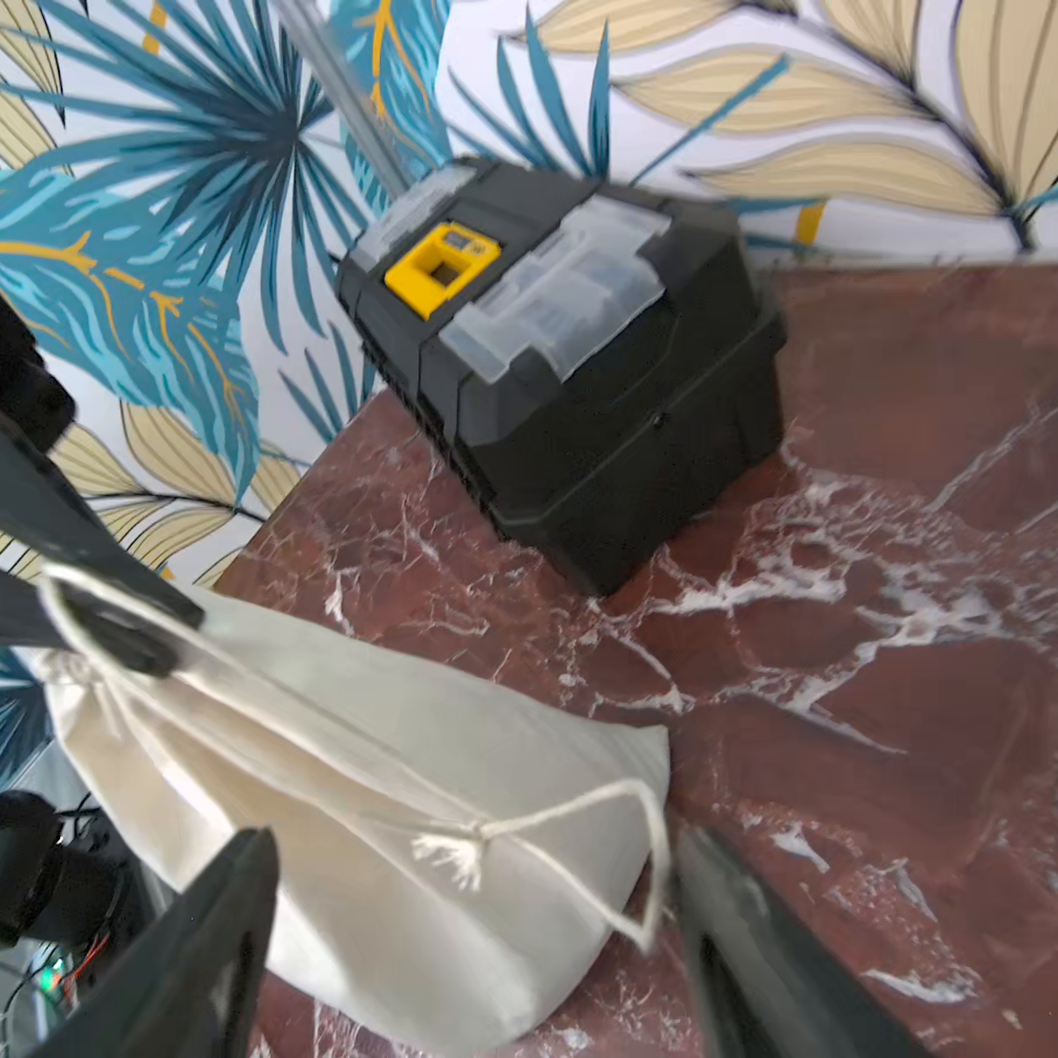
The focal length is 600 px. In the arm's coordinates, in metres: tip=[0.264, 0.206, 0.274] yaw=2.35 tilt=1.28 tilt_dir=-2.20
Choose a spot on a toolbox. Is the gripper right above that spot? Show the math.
Toolbox: pixel (566, 314)
Going straight down, the gripper lands at: (757, 1043)
Gap right in the picture ≈ 0.016 m, after correcting for the viewing angle (in raw pixels, the point is left of the landing spot)
Gap up in the picture ≈ 0.270 m
Picture right, in the arm's axes = (cos(yaw), sin(yaw)) = (cos(2.35), sin(2.35)) = (-0.703, 0.711)
Picture up, in the arm's axes = (-sin(yaw), cos(yaw)) = (-0.711, -0.703)
Move = gap right × picture right + gap up × picture up = 0.016 × (-0.703, 0.711) + 0.270 × (-0.711, -0.703) = (-0.203, -0.178) m
Goal = tip + move = (0.264, 0.206) + (-0.203, -0.178) = (0.061, 0.028) m
Length of the move = √((-0.203)² + (-0.178)²) = 0.270 m
Lined up (within 0.02 m)? 0.270 ≥ 0.02, so no
